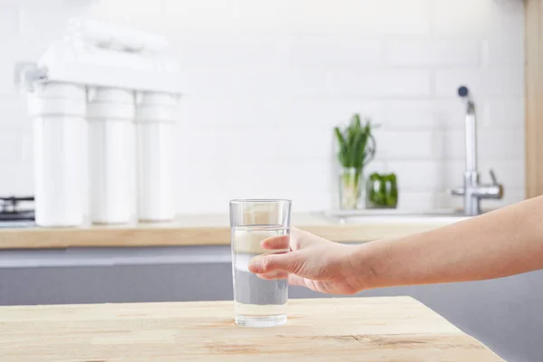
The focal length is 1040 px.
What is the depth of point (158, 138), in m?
2.04
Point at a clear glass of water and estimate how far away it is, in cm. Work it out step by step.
Pixel: (248, 246)
Opposite edges: (257, 199), (258, 327)
Apparent size = sqrt((258 - 257)^2 + (327 - 199)^2) = 128 px
Real size ≈ 16.4 cm
Depth = focal length * real size / apparent size = 1040 * 16.4 / 128 = 133.2 cm
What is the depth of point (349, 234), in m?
1.92
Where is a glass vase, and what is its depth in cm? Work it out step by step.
Pixel: (350, 188)
Opposite edges: (348, 209), (352, 167)
Apparent size = sqrt((352 - 348)^2 + (209 - 167)^2) = 42 px
Real size ≈ 9.2 cm
Depth = focal length * real size / apparent size = 1040 * 9.2 / 42 = 227.8 cm
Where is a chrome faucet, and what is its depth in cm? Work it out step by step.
Pixel: (471, 171)
Opposite edges: (465, 87), (479, 214)
Apparent size = sqrt((479 - 465)^2 + (214 - 87)^2) = 128 px
Real size ≈ 27.8 cm
Depth = focal length * real size / apparent size = 1040 * 27.8 / 128 = 225.9 cm
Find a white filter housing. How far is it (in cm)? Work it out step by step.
Pixel: (108, 124)
Opposite edges: (102, 222), (106, 24)
Apparent size = sqrt((106 - 102)^2 + (222 - 24)^2) = 198 px
Real size ≈ 37.7 cm
Depth = focal length * real size / apparent size = 1040 * 37.7 / 198 = 198.0 cm
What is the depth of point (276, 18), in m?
2.35
